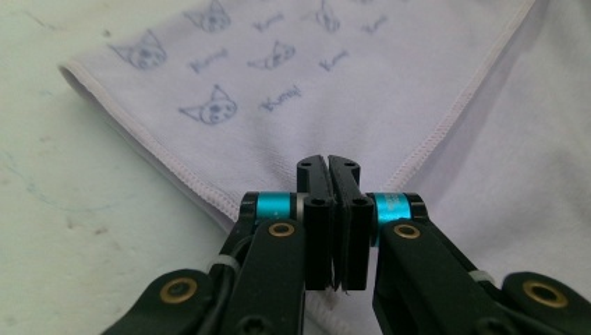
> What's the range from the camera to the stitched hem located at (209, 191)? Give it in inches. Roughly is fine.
5 in
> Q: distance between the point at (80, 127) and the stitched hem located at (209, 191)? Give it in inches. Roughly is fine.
4 in
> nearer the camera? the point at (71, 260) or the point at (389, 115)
the point at (71, 260)
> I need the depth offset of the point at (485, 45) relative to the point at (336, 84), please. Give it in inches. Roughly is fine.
1 in
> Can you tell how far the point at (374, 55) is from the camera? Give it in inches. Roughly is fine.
8 in
